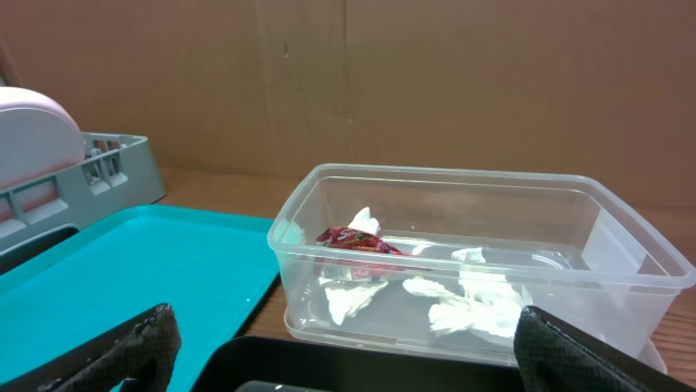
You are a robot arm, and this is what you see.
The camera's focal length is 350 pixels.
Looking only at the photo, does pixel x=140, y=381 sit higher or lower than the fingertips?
lower
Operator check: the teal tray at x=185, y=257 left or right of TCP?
left
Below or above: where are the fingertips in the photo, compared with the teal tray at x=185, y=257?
below
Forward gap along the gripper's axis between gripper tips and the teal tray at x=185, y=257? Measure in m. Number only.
0.300
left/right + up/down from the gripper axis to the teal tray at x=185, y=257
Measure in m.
left: 0.205 / down: 0.187
